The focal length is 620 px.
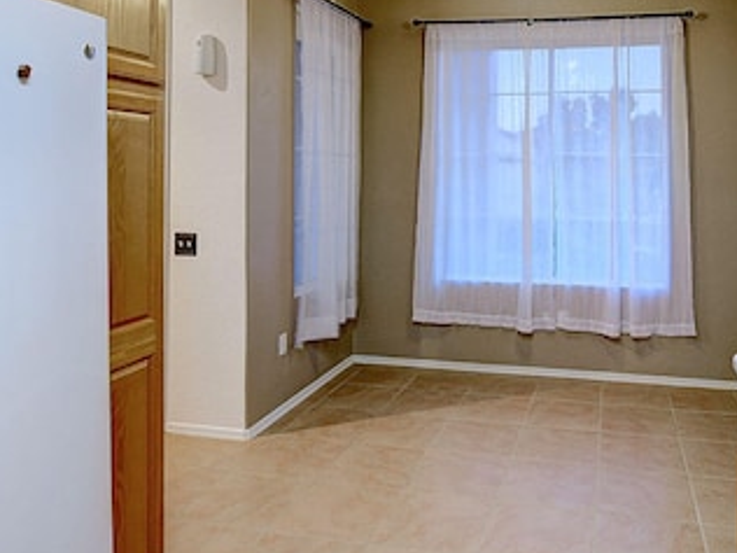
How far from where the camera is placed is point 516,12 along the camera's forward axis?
401 centimetres

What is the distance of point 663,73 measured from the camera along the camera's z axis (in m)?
3.59

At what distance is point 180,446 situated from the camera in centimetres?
360

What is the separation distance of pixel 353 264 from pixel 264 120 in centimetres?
122

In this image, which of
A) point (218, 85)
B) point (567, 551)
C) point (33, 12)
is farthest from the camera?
point (218, 85)

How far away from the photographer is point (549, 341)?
13.8ft

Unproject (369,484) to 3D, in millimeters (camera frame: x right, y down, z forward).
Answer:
(39, 944, 2933)

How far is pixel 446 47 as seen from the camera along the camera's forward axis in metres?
4.17

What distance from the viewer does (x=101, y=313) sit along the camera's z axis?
5.39 feet

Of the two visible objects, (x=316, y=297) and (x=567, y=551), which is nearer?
(x=567, y=551)

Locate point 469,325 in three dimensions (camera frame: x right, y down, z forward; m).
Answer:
(0.76, 0.35, 4.40)

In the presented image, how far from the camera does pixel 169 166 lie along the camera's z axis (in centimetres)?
365

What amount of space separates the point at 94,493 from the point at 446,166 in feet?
10.2

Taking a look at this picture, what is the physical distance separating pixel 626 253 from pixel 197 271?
101 inches

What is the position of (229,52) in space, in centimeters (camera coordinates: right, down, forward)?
(-67, -117, 344)

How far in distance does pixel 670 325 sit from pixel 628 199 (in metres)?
0.88

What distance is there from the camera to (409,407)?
12.6 ft

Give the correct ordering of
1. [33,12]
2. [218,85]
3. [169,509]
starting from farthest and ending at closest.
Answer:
[218,85] → [169,509] → [33,12]

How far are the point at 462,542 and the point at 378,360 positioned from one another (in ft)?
7.81

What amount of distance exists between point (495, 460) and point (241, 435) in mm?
1394

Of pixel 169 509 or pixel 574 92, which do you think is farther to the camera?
pixel 574 92

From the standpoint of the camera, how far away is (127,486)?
213cm

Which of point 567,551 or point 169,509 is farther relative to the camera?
point 169,509
